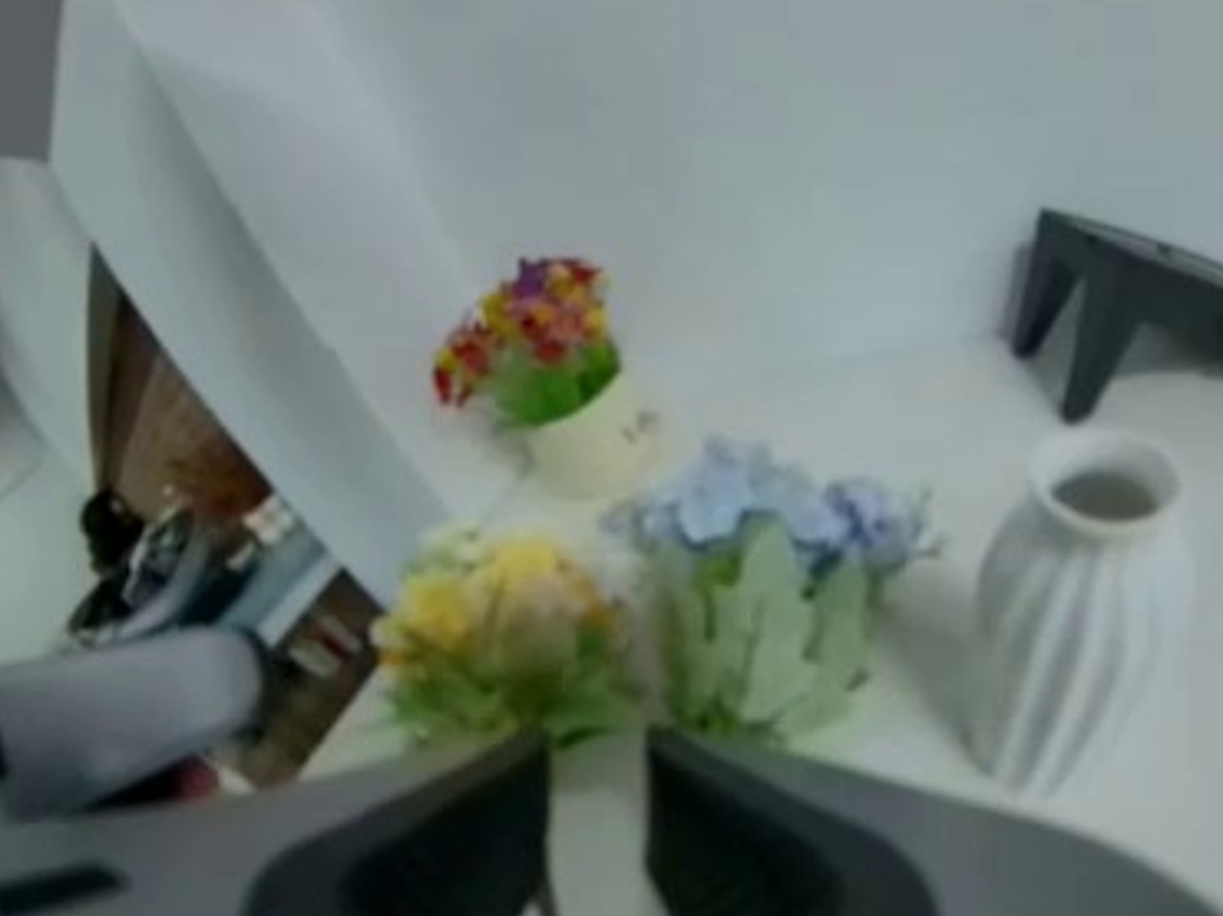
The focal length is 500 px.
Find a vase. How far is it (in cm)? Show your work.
Pixel: (586, 454)
Endpoints: (542, 480), (652, 414)
Apparent size = sqrt((652 - 542)^2 + (480 - 414)^2) = 128 px
True size ≈ 11.2 cm
Distance from the camera = focal length * true size / apparent size = 500 * 11.2 / 128 = 43.8 cm
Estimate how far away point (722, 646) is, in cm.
17.5
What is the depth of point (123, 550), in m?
1.586
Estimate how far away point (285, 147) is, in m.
0.349
